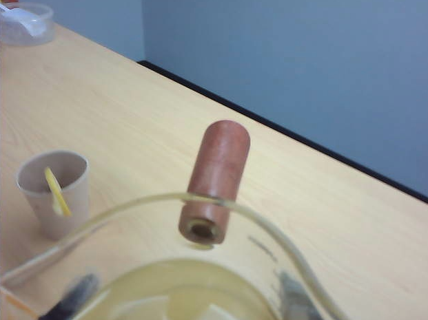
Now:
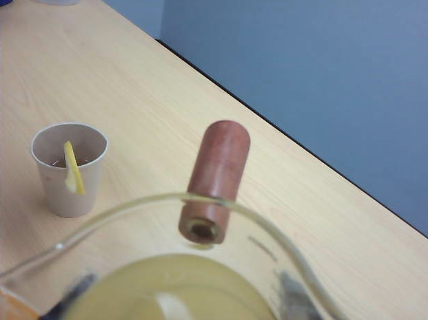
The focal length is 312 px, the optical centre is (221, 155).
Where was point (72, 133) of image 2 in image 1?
[53, 160]
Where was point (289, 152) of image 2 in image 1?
[275, 145]
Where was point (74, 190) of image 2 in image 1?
[60, 212]
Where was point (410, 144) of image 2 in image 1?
[406, 118]
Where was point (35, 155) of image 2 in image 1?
[21, 186]
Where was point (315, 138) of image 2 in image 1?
[312, 129]
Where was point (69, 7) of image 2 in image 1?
[46, 45]
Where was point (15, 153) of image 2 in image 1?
[8, 190]
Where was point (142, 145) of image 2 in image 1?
[130, 162]
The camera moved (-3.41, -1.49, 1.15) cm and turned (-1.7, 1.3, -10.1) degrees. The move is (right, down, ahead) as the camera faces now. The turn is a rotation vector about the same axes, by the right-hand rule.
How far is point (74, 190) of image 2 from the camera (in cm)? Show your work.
In image 1: (60, 212)
Lens distortion: small
With the camera's turn undone = (60, 212) rotated by (1.7, -1.3, 10.1) degrees = (45, 173)
Parallax in x = 45 - 74 = -29 px
Pixels from centre = 45 - 221 = -176 px
Depth = (focal length * move right - pixels from centre * move ahead) / parallax = (312 * (-3.41) - (-176) * 1.15) / (-29) = (-1063.92 - (-202.4)) / (-29) = -861.52 / (-29) = 29.7 cm
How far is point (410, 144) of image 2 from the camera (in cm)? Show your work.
In image 1: (406, 118)
Lens distortion: small
With the camera's turn undone = (406, 118) rotated by (1.7, -1.3, 10.1) degrees = (401, 141)
Parallax in x = 401 - 410 = -9 px, too small to triangulate
Estimated depth ≈ 149.7 cm
